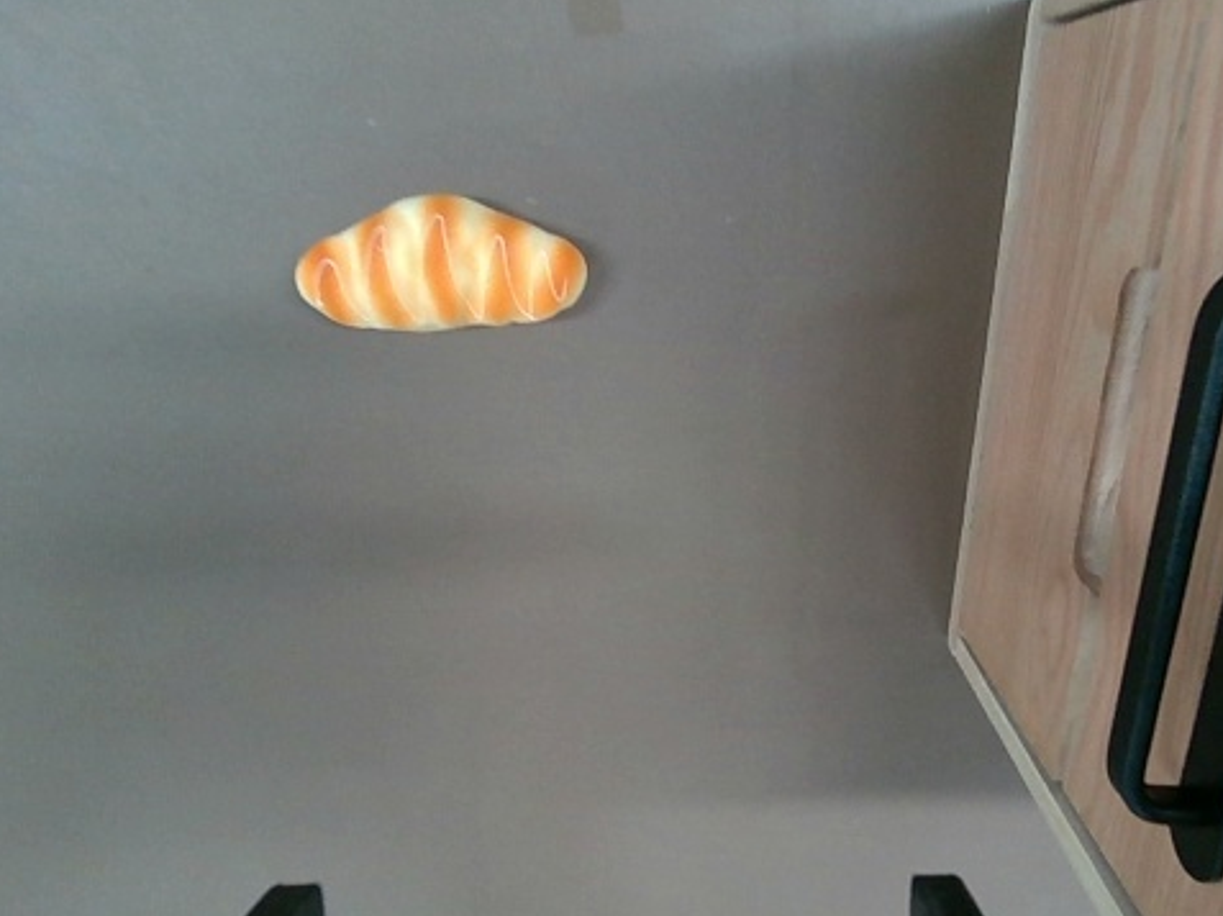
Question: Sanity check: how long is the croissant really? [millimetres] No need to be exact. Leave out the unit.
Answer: 135

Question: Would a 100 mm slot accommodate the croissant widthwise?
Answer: Yes.

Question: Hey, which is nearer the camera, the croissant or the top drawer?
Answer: top drawer

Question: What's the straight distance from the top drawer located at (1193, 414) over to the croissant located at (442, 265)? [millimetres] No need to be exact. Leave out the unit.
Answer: 331

